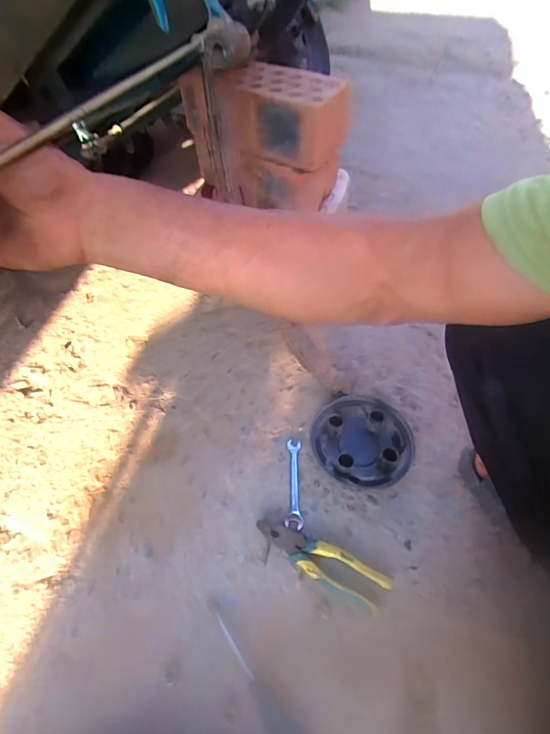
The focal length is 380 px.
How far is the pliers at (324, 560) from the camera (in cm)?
53.3
